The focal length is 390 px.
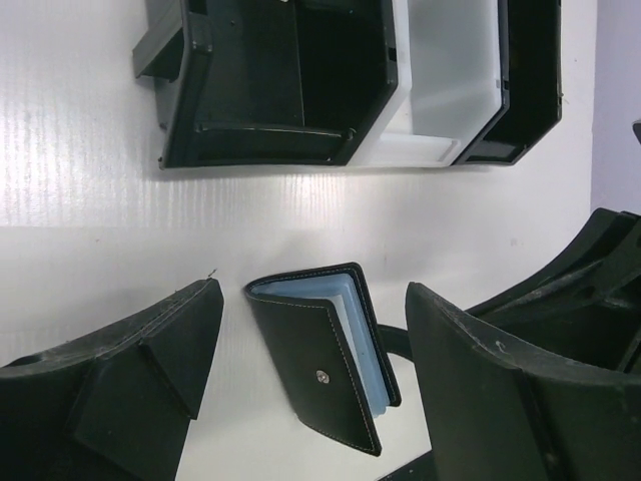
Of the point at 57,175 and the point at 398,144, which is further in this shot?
the point at 398,144

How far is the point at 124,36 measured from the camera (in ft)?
0.659

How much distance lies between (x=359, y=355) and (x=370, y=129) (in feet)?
0.440

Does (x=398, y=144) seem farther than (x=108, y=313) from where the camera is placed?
Yes

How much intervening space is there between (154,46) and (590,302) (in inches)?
8.91

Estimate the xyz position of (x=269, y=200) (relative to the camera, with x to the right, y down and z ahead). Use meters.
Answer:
(-0.036, -0.029, 0.260)

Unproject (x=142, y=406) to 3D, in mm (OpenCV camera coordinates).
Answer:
(-41, 36, 87)

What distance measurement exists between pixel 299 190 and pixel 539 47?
0.284m

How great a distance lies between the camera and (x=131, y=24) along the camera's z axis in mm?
203

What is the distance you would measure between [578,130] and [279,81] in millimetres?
561

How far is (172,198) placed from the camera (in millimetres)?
220

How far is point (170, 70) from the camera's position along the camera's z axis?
0.604ft

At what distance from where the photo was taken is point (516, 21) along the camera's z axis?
0.376 meters

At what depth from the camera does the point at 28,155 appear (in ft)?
0.584

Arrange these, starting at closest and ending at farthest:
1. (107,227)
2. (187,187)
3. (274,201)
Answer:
(107,227)
(187,187)
(274,201)

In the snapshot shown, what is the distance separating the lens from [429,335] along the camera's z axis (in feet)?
0.370

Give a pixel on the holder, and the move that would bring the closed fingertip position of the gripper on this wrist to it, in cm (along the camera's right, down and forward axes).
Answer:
[312, 301], offset (-0.2, 1.4, 5.8)

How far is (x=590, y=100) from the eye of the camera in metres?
0.646

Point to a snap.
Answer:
(321, 376)
